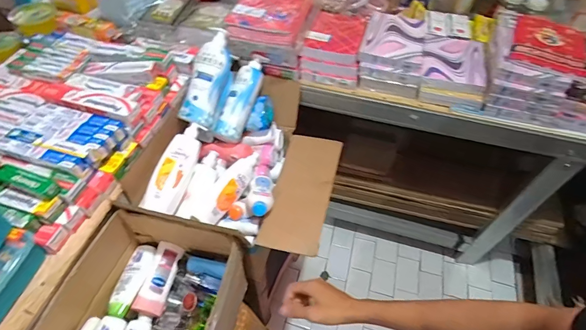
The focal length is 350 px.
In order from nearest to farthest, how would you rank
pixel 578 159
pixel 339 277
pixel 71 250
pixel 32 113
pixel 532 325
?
pixel 532 325 → pixel 71 250 → pixel 32 113 → pixel 578 159 → pixel 339 277

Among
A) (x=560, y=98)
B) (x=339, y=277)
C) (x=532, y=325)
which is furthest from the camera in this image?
(x=339, y=277)

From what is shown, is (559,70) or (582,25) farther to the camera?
(582,25)

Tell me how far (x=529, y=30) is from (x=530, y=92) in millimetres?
224

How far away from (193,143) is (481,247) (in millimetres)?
1204

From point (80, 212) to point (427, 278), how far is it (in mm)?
1307

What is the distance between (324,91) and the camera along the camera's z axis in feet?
3.23

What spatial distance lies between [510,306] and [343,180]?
2.998 ft

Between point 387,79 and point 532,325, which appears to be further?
point 387,79

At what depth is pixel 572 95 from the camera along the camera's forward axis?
85.5 centimetres

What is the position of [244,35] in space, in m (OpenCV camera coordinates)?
(-0.126, -0.336, 0.899)

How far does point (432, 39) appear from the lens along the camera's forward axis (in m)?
1.03

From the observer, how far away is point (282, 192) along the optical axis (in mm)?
861

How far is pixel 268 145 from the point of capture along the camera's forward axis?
3.254 feet

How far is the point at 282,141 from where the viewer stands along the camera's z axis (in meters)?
1.05

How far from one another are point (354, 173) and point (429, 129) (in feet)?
1.24

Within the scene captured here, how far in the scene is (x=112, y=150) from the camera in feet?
2.44

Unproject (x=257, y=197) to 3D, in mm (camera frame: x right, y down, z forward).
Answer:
(-83, 75, 815)

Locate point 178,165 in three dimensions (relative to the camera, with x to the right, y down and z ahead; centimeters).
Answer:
(-26.4, 0.1, 79.9)

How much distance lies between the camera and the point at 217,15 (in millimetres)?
1017

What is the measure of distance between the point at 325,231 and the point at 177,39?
987 mm

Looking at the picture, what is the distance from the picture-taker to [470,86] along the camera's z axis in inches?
35.50

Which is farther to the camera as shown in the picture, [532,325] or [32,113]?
[32,113]
